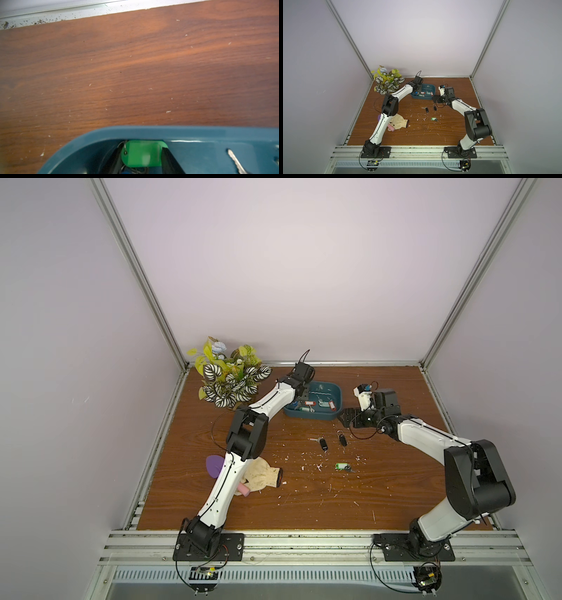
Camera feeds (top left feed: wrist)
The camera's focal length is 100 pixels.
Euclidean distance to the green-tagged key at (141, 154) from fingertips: 1.6 centimeters
